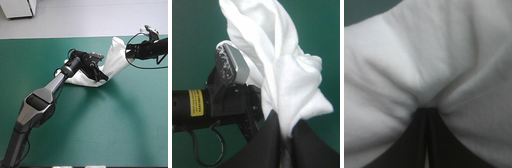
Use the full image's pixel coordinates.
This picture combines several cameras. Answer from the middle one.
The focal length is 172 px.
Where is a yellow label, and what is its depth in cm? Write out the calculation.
Pixel: (195, 102)
Edges: (195, 89), (197, 116)
Size in the image = sqrt((197 - 195)^2 + (116 - 89)^2) = 27 px
Real size ≈ 3.9 cm
Depth = focal length * real size / size in the image = 172 * 3.9 / 27 = 24.8 cm
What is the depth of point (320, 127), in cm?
29.5
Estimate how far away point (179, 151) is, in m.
0.534
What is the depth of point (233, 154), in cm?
40.1
